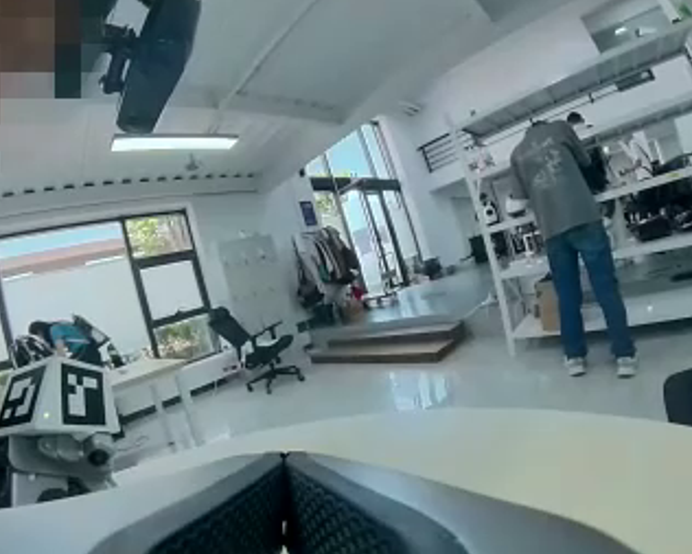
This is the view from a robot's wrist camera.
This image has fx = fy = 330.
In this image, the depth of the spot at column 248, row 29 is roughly 2.05 meters.
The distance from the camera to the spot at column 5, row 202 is 2.50 meters.
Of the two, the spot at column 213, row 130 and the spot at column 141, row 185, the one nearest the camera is the spot at column 213, row 130.
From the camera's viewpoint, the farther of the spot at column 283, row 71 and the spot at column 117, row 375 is the spot at column 283, row 71.
